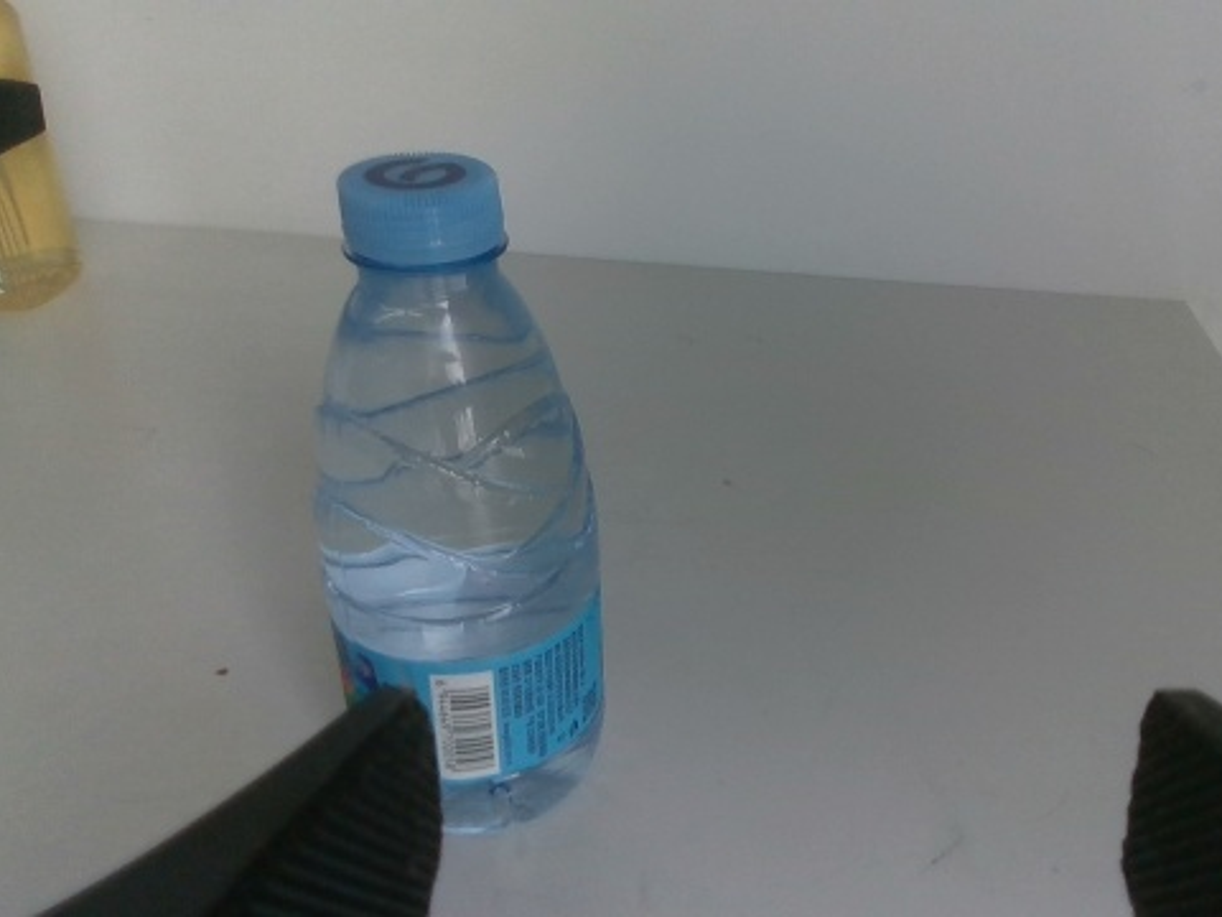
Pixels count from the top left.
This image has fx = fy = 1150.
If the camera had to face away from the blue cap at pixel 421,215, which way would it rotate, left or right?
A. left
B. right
B. right
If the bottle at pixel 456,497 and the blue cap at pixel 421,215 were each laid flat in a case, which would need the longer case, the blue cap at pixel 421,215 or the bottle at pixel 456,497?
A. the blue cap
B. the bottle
B. the bottle
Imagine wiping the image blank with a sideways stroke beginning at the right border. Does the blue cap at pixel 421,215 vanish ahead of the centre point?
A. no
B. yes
A. no
